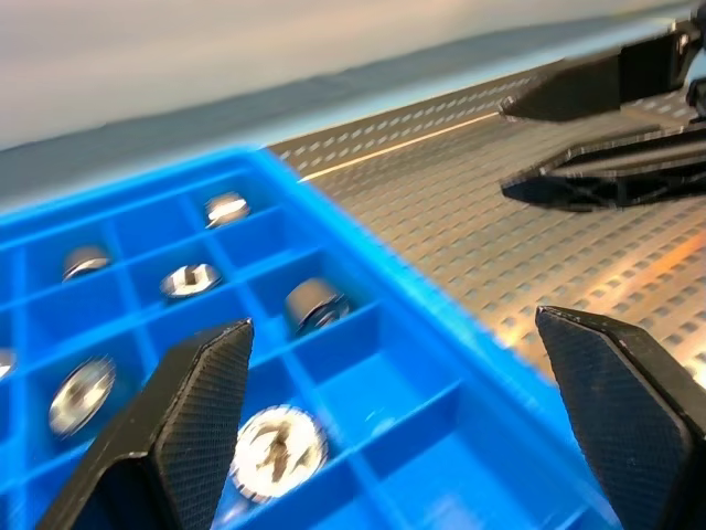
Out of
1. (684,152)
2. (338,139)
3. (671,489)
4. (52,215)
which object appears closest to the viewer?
(671,489)

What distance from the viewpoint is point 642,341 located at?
74mm

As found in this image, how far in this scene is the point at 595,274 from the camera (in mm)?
295

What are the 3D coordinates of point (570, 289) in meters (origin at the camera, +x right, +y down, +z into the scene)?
(0.145, 0.013, 0.285)

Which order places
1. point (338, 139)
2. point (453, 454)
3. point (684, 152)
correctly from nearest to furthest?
point (684, 152) < point (453, 454) < point (338, 139)

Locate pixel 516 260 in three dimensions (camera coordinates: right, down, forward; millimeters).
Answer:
(118, -7, 311)

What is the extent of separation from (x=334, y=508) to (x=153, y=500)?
0.405 feet

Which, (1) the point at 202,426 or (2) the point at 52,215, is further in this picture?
(2) the point at 52,215

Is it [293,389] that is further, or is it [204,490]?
[293,389]

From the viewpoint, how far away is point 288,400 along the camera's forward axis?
208 mm

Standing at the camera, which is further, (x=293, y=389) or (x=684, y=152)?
(x=293, y=389)

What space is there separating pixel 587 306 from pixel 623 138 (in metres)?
0.138

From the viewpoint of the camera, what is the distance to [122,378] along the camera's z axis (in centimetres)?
19.8

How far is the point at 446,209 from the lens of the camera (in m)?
0.372

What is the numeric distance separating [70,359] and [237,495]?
0.104 meters

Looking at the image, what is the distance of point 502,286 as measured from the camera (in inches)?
11.47

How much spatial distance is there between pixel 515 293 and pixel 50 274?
0.983ft

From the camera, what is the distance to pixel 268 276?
24.0 centimetres

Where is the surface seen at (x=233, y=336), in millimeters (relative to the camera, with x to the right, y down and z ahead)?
(-25, 14, 91)

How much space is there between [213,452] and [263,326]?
0.507 feet

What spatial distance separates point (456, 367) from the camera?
17.7 cm

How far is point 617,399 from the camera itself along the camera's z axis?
72 mm

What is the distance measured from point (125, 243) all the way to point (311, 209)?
0.448ft
